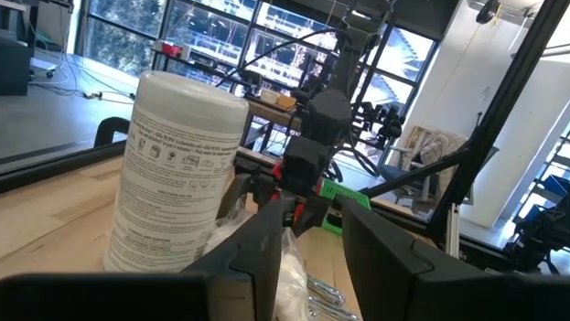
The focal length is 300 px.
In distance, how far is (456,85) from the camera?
13.131 feet

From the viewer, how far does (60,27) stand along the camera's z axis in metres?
4.06

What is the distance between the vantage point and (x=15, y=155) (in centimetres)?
202.9

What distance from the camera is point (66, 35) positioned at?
419.1 cm

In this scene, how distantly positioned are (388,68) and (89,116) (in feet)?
12.45

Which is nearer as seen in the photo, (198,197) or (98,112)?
(198,197)

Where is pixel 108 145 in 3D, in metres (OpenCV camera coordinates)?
(-0.340, -0.028, 0.571)

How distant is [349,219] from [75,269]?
329mm

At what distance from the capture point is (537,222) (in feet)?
2.31

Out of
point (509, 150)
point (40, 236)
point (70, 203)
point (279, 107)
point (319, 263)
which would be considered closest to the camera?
point (40, 236)

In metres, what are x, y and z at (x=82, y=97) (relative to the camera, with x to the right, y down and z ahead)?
(-2.534, -0.792, 3.720)

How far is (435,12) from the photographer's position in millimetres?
3905

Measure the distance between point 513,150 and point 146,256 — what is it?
15.791 feet

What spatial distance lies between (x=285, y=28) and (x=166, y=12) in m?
1.78

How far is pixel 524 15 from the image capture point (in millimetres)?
3649

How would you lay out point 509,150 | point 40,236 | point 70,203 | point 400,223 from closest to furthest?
point 40,236
point 70,203
point 400,223
point 509,150

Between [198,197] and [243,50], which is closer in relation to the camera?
[198,197]

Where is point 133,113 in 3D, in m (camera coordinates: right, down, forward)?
(-0.139, -0.043, 0.272)

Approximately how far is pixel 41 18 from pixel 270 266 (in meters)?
5.13

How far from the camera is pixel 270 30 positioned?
13.846 feet

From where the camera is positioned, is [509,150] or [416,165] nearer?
[416,165]

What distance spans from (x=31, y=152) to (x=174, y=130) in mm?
2574

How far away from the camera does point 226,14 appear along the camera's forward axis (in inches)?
168.27
